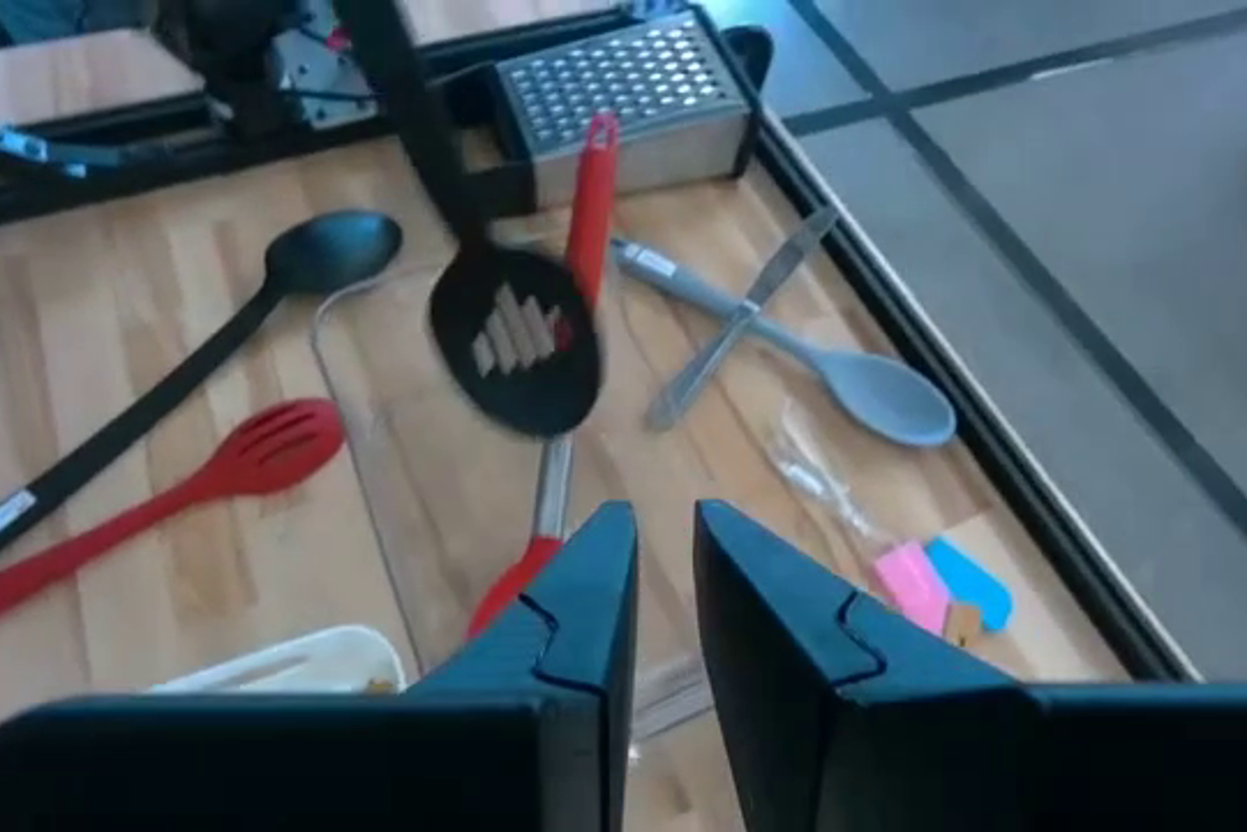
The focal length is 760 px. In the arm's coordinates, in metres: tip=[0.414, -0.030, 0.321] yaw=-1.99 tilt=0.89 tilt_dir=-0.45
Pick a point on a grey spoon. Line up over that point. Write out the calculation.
Grey spoon: pixel (890, 396)
Where the gripper would land: (601, 766)
Gap right in the picture: about 0.193 m
Gap up in the picture: about 0.225 m
Picture right, in the arm's axes = (cos(yaw), sin(yaw)) = (cos(-1.99), sin(-1.99)) = (-0.407, -0.913)
Picture up, in the arm's axes = (-sin(yaw), cos(yaw)) = (0.913, -0.407)
Move = gap right * picture right + gap up * picture up = 0.193 * (-0.407, -0.913) + 0.225 * (0.913, -0.407) = (0.127, -0.268) m
Target = tip + move = (0.414, -0.030) + (0.127, -0.268) = (0.541, -0.298) m
Distance to move = sqrt(0.127^2 + (-0.268)^2) = 0.297 m
Lined up already (within 0.02 m)? 0.297 >= 0.02, so no
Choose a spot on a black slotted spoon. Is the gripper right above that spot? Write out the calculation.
Black slotted spoon: pixel (513, 333)
Where the gripper would land: (601, 766)
Gap right in the picture: about -0.043 m
Gap up in the picture: about 0.154 m
Picture right, in the arm's axes = (cos(yaw), sin(yaw)) = (cos(-1.99), sin(-1.99)) = (-0.407, -0.913)
Picture up, in the arm's axes = (-sin(yaw), cos(yaw)) = (0.913, -0.407)
Move = gap right * picture right + gap up * picture up = -0.043 * (-0.407, -0.913) + 0.154 * (0.913, -0.407) = (0.158, -0.023) m
Target = tip + move = (0.414, -0.030) + (0.158, -0.023) = (0.572, -0.053) m
Distance to move = sqrt(0.158^2 + (-0.023)^2) = 0.160 m
Lined up (within 0.02 m)? 0.160 >= 0.02, so no
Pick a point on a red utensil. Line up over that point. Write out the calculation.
Red utensil: pixel (273, 451)
Where the gripper would land: (601, 766)
Gap right in the picture: about -0.197 m
Gap up in the picture: about 0.167 m
Picture right, in the arm's axes = (cos(yaw), sin(yaw)) = (cos(-1.99), sin(-1.99)) = (-0.407, -0.913)
Picture up, in the arm's axes = (-sin(yaw), cos(yaw)) = (0.913, -0.407)
Move = gap right * picture right + gap up * picture up = -0.197 * (-0.407, -0.913) + 0.167 * (0.913, -0.407) = (0.233, 0.112) m
Target = tip + move = (0.414, -0.030) + (0.233, 0.112) = (0.647, 0.082) m
Distance to move = sqrt(0.233^2 + 0.112^2) = 0.259 m
Lined up already (within 0.02 m)? 0.259 >= 0.02, so no
